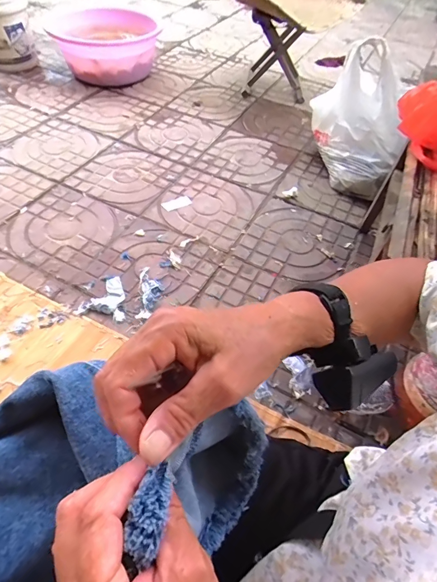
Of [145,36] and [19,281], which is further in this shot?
[145,36]

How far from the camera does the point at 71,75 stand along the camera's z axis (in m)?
1.63

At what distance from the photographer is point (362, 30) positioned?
1.60 m

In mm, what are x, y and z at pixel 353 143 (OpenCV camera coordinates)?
(388, -422, 1038)

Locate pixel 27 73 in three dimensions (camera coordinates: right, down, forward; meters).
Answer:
(-0.874, -0.998, 1.659)

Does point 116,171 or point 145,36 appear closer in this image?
point 116,171

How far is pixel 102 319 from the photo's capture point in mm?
849

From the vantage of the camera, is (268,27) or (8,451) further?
(268,27)

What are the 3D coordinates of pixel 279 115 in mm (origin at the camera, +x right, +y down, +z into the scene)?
(227, -648, 1338)

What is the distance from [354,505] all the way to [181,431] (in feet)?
0.58

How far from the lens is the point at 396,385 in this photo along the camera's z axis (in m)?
0.74

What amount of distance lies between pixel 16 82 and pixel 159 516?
6.424ft

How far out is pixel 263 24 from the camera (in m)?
1.33

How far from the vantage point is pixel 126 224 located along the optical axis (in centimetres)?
105.9

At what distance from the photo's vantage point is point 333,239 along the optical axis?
102.2cm

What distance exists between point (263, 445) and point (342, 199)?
955mm

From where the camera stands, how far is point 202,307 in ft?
2.91

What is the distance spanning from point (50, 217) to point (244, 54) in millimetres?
1297

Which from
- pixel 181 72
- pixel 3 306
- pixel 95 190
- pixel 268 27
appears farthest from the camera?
pixel 181 72

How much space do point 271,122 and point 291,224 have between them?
50.7 centimetres

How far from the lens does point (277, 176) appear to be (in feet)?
3.85

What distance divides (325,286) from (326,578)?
0.700ft

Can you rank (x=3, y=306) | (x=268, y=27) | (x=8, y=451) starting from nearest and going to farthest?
1. (x=8, y=451)
2. (x=3, y=306)
3. (x=268, y=27)
